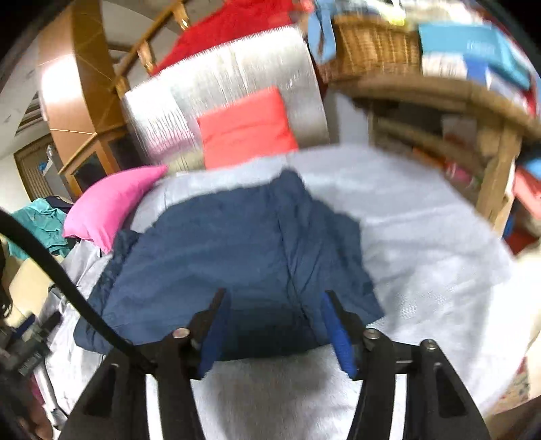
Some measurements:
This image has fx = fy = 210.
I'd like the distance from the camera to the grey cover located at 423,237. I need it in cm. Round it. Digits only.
26

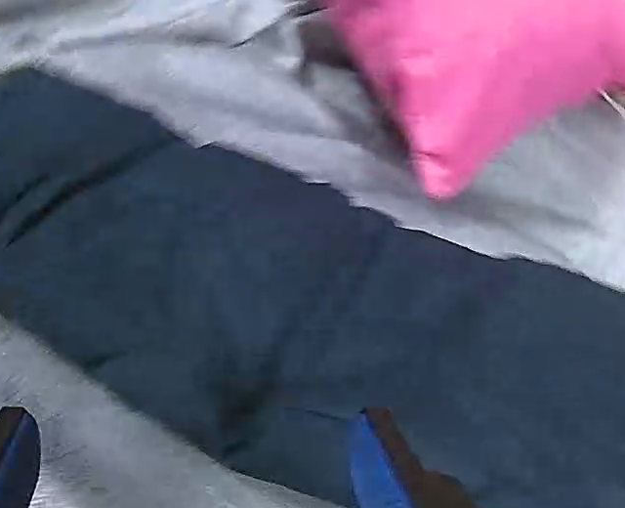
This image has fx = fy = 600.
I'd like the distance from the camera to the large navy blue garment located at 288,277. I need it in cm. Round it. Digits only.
20

